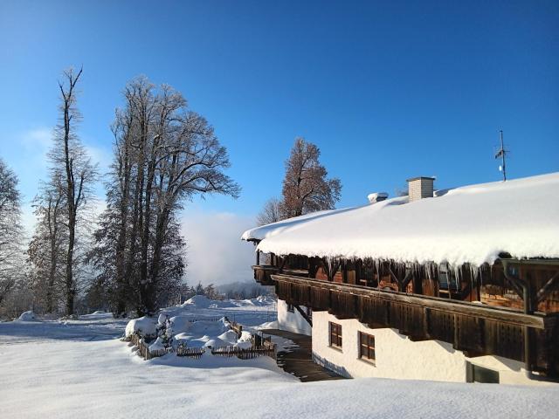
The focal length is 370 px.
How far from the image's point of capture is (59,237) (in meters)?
27.4

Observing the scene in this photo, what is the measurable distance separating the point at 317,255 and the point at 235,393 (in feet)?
18.1

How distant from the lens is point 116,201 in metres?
27.3

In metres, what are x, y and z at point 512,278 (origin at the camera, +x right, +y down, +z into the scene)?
(3.84, 1.15, 6.14)

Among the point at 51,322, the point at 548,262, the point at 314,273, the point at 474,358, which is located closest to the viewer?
the point at 548,262

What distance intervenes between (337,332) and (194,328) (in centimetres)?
1058

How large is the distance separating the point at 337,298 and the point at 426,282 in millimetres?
3085

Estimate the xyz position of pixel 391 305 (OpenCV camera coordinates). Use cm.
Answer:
(284, 242, 941)

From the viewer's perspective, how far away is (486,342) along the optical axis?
6.93 meters

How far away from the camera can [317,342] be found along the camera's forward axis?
15789 millimetres

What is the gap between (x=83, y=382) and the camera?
33.2 ft

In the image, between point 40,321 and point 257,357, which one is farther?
point 40,321

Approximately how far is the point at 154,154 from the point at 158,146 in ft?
2.26

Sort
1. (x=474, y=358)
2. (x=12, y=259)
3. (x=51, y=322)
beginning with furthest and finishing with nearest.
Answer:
(x=12, y=259), (x=51, y=322), (x=474, y=358)

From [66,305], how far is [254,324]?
43.4 ft

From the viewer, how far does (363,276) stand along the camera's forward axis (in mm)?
11906

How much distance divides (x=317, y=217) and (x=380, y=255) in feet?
30.6

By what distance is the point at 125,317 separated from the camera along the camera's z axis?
25797 mm

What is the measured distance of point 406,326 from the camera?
8.91m

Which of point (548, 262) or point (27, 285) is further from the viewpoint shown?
point (27, 285)

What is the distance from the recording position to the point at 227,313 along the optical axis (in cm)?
2806

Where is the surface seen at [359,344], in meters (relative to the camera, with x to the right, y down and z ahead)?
(2.80, 4.72, 13.04)

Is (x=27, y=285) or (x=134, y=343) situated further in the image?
(x=27, y=285)
